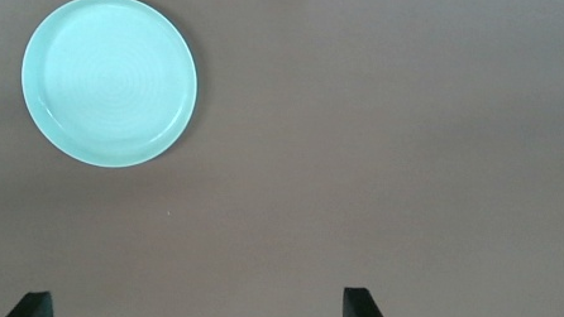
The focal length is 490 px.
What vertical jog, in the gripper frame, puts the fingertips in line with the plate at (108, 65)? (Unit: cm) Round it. up 8 cm
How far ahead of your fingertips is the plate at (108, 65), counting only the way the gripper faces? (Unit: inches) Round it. 15 in
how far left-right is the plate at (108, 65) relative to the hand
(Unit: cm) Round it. left 12 cm
